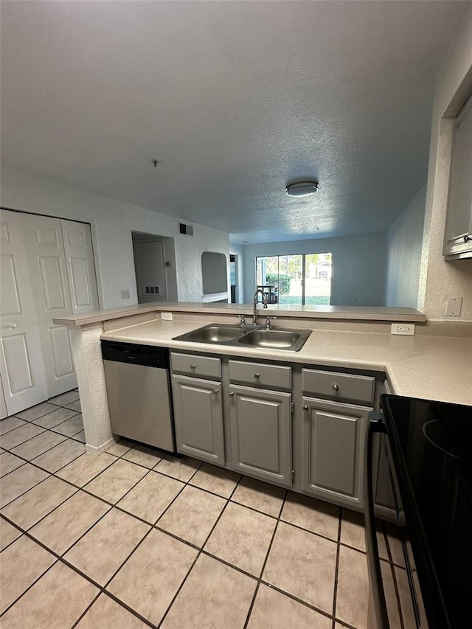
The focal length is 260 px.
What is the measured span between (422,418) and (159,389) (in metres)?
1.53

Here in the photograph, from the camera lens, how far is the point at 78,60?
133 centimetres

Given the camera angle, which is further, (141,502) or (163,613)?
(141,502)

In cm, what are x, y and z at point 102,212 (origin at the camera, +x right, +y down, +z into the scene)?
(-172, -131, 341)

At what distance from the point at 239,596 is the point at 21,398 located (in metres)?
2.74

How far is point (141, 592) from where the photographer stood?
1.14 meters

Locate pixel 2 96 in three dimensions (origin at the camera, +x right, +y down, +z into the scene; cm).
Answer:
(-139, -130, 157)

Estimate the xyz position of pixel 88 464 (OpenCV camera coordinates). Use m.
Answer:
(-1.07, 1.09, 1.93)

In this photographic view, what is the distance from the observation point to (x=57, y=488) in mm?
1716

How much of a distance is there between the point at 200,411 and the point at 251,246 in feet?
25.5

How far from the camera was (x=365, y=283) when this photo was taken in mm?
7594

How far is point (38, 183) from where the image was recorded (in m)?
2.73

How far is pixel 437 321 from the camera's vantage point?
5.26 ft

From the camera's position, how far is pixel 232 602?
110 centimetres

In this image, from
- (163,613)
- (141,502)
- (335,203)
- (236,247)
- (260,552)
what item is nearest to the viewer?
(163,613)

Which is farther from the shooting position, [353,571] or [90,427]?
[90,427]

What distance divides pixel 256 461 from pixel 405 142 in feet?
9.03

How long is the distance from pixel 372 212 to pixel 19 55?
4879 mm

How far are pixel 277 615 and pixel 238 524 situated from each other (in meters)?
0.41

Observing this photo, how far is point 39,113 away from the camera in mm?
1739

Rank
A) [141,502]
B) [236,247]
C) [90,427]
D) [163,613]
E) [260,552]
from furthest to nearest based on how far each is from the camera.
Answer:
[236,247]
[90,427]
[141,502]
[260,552]
[163,613]

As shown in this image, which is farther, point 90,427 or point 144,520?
point 90,427

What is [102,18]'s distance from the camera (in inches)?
44.0
